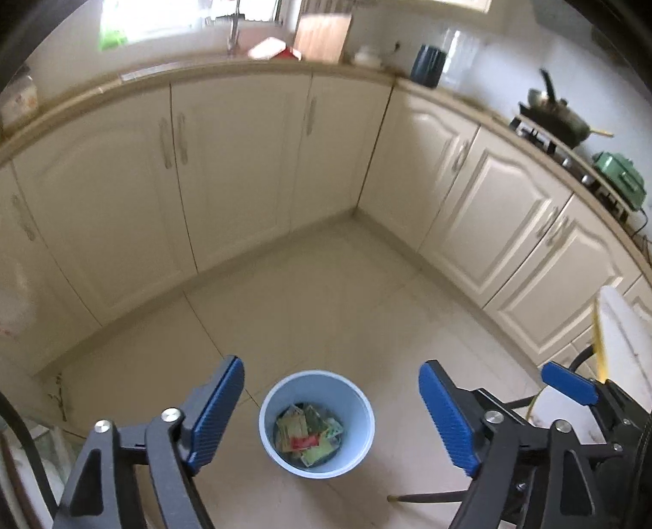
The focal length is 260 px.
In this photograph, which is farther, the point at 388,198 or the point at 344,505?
the point at 388,198

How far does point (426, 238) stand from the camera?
1.224 m

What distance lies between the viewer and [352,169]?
121.2 centimetres

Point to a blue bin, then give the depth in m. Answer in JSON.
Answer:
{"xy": [317, 423], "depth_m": 0.701}

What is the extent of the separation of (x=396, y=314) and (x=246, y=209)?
0.716m

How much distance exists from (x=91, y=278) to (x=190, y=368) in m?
0.437

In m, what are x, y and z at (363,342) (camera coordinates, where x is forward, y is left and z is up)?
(0.968, -0.139, -0.286)

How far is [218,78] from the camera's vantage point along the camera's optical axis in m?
0.536

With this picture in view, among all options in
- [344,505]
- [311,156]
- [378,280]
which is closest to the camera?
[344,505]

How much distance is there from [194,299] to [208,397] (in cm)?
98.6

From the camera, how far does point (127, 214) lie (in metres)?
0.590

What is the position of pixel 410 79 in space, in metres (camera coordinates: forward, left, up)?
(1.124, -0.428, 0.968)

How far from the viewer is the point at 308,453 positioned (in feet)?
2.059

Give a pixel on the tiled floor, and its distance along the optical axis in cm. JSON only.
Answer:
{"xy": [329, 291], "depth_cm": 111.0}

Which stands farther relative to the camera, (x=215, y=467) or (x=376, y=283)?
(x=376, y=283)

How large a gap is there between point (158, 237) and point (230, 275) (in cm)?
38.8

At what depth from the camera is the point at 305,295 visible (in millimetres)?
1070

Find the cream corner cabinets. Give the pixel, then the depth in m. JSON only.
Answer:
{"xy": [244, 162], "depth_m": 0.794}

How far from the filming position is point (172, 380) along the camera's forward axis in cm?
72.1

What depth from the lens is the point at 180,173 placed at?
0.649 meters
